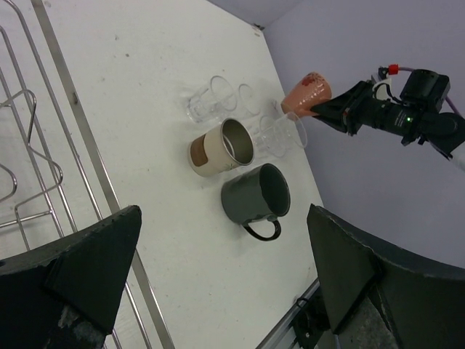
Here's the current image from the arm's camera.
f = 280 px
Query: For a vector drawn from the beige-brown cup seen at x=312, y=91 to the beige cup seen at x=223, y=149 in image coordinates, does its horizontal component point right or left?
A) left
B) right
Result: A) left
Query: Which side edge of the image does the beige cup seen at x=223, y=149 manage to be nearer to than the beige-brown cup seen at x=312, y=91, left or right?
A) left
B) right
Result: A) left
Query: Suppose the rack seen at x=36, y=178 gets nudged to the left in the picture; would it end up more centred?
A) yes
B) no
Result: B) no
